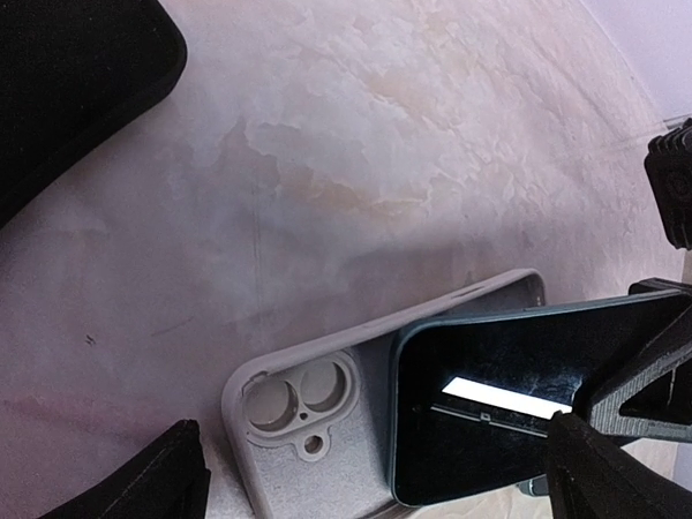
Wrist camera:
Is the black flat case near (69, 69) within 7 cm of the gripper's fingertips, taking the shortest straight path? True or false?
False.
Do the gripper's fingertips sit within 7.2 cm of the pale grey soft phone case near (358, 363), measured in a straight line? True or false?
True.
